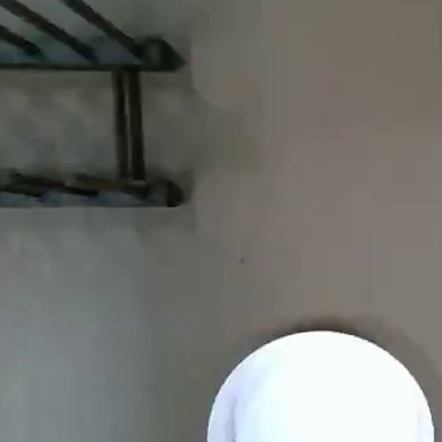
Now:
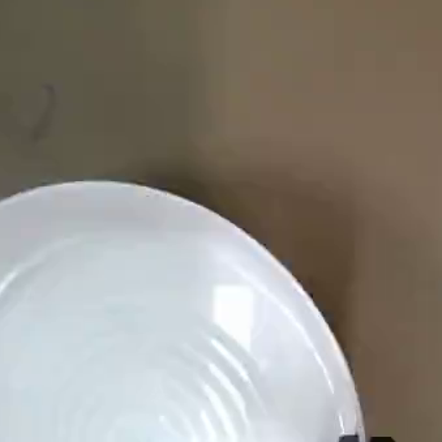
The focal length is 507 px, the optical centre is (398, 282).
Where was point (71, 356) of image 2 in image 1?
[267, 358]
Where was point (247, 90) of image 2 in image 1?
[327, 229]
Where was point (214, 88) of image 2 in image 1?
[313, 230]
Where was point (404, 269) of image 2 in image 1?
[408, 297]
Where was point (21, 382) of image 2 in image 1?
[247, 372]
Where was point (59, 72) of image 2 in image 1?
[245, 234]
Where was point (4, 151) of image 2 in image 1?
[225, 272]
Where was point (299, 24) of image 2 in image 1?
[346, 198]
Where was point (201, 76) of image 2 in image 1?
[307, 226]
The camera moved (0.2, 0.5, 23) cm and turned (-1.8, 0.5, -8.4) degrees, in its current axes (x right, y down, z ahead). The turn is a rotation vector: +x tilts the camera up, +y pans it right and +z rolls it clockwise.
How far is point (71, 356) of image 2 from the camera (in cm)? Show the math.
Match in image 1: (267, 358)
Lens distortion: small
Without the rotation = (267, 358) rotated by (1.8, -0.5, 8.4) degrees = (254, 322)
Parallax in x = 254 - 71 = 183 px
Pixels from centre = 254 - 398 = -144 px
Depth = (focal length × move right - pixels from centre × move ahead) / parallax = (507 × 0.2 - (-144) × 23) / 183 = (101.4 - (-3312)) / 183 = 3413.4 / 183 = 18.7 cm
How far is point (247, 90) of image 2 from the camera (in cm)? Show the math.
Match in image 1: (327, 229)
Lens distortion: small
Without the rotation = (327, 229) rotated by (1.8, -0.5, 8.4) degrees = (332, 203)
Parallax in y = 203 - 90 = 113 px
Pixels from centre = 203 - 282 = -79 px
Depth = (focal length × move down - pixels from centre × move ahead) / parallax = (507 × 0.5 - (-79) × 23) / 113 = (253.5 - (-1817)) / 113 = 2070.5 / 113 = 18.3 cm
